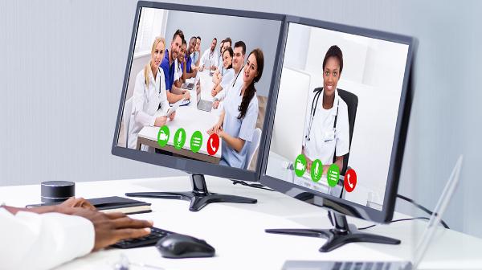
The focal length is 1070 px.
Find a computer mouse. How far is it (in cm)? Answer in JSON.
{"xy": [184, 247], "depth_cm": 167.6}
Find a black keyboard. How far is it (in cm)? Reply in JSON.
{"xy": [144, 239], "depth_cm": 176.1}
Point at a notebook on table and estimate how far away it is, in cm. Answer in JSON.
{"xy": [112, 204], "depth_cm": 198.2}
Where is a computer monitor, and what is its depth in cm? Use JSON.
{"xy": [339, 124], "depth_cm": 178.9}
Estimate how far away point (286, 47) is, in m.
1.955
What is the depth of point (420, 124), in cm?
123.4
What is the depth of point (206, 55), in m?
2.070
